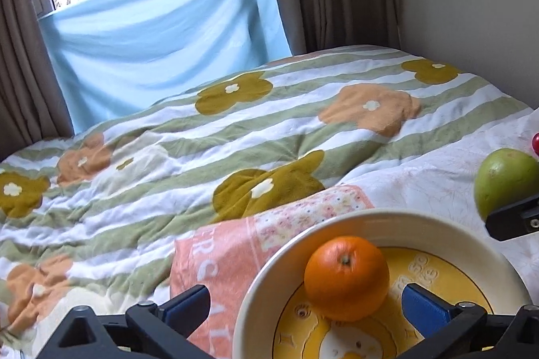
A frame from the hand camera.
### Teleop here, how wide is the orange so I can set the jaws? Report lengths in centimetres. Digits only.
5.6

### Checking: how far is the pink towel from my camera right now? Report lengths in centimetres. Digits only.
24.7

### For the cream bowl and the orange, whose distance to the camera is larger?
cream bowl

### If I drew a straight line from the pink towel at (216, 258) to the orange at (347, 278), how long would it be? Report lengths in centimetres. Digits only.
12.3

